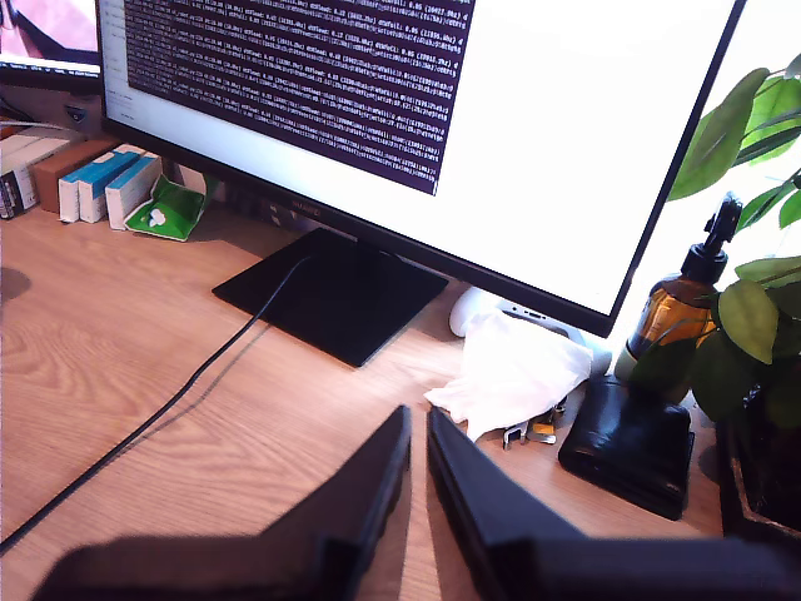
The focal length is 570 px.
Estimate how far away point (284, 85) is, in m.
0.482
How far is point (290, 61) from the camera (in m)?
0.469
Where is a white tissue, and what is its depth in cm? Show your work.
Location: (521, 368)
Edge pixels: (463, 352), (551, 407)
Span in pixels = sqrt((551 - 463)**2 + (407 - 352)**2) = 104 px
Physical span ~ 8.9 cm
Distance from the camera = focal length * physical span / span in pixels = 570 * 8.9 / 104 = 48.8 cm
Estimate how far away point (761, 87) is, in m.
0.362
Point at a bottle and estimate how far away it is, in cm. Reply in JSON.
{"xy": [680, 303], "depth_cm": 47.7}
